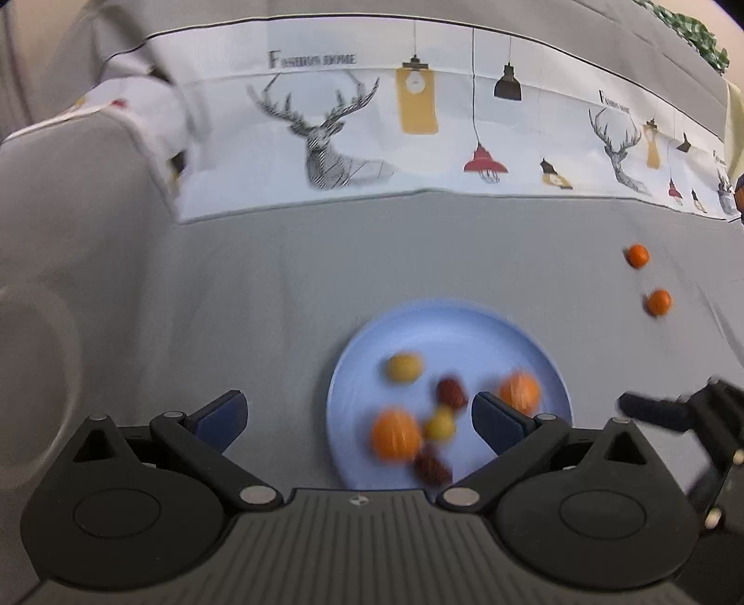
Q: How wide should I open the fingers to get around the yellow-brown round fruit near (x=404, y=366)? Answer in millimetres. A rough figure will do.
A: 30 millimeters
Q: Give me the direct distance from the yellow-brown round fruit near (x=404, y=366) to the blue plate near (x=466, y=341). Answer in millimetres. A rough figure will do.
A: 66 millimeters
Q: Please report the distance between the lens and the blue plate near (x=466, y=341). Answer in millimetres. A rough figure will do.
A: 291 millimeters
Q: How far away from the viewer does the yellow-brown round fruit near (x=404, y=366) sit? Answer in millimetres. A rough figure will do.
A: 263 millimeters
